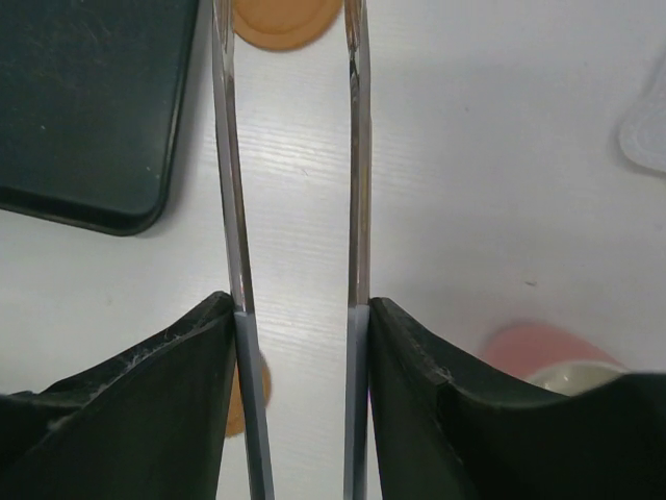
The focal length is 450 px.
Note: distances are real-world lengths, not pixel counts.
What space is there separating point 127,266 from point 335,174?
0.182 meters

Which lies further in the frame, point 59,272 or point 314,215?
point 59,272

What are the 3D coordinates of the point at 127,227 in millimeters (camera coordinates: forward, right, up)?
(335, -158, 17)

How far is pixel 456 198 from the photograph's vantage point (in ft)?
1.033

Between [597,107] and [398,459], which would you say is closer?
[398,459]

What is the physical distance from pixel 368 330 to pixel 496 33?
9.92 inches

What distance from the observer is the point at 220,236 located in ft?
1.111

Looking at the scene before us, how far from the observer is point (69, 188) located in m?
0.350

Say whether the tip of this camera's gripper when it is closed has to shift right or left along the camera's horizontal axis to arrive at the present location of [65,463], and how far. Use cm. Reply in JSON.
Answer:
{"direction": "left", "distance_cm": 1.9}

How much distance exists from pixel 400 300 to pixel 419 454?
249mm

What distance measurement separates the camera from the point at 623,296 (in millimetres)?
308

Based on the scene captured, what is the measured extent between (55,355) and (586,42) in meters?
0.464

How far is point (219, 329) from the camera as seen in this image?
117 millimetres

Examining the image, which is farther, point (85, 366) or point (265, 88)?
point (85, 366)

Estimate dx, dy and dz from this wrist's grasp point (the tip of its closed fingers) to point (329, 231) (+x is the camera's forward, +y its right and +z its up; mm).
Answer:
(179, 8, 31)

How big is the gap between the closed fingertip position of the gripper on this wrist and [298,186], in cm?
19.0

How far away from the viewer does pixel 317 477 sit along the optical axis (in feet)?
1.151

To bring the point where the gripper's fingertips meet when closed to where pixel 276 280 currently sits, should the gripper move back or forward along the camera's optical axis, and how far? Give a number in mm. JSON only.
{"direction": "forward", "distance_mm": 188}

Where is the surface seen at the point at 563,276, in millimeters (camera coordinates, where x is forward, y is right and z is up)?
(312, 156, -18)

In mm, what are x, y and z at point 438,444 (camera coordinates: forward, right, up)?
(70, 16, -30)

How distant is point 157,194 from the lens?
1.116ft

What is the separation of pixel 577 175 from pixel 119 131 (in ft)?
1.091

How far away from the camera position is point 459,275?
1.051 ft

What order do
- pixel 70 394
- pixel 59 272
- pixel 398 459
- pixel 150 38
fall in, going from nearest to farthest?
pixel 70 394, pixel 398 459, pixel 150 38, pixel 59 272

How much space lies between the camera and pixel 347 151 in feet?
1.051

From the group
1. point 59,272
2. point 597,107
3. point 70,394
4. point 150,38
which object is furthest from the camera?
point 59,272

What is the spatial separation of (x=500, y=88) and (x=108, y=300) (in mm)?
334
